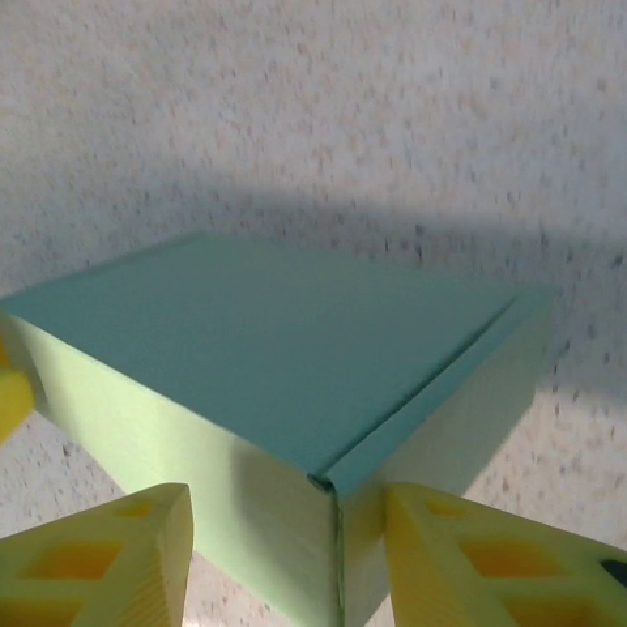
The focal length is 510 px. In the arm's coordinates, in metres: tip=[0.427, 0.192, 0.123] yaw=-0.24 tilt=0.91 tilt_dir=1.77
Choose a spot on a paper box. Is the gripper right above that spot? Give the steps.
Paper box: pixel (280, 379)
Spot straight below the gripper: (285, 508)
Offset right in the picture ≈ -0.004 m
Offset up in the picture ≈ 0.027 m
Picture right, in the arm's axes = (cos(yaw), sin(yaw)) = (cos(-0.24), sin(-0.24)) = (0.971, -0.238)
Picture up, in the arm's axes = (-sin(yaw), cos(yaw)) = (0.238, 0.971)
Move = offset right × picture right + offset up × picture up = -0.004 × (0.971, -0.238) + 0.027 × (0.238, 0.971) = (0.003, 0.027) m
New position = tip + move = (0.427, 0.192) + (0.003, 0.027) = (0.430, 0.219) m
Length of the move = √(0.003² + 0.027²) = 0.027 m
Lined up (within 0.02 m)? 0.027 ≥ 0.02, so no
